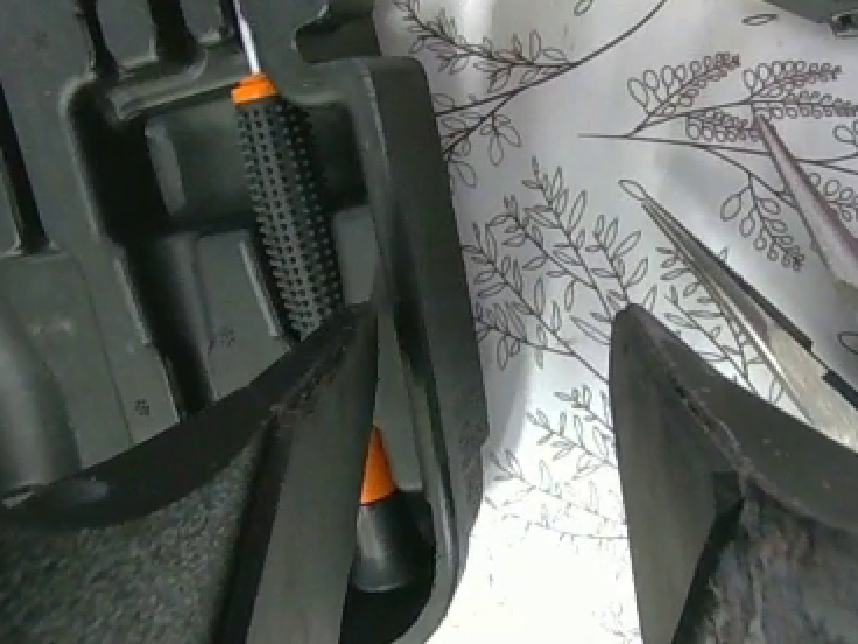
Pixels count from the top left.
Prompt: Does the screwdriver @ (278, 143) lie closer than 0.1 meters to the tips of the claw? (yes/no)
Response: yes

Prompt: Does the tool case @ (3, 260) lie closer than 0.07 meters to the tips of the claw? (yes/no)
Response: no

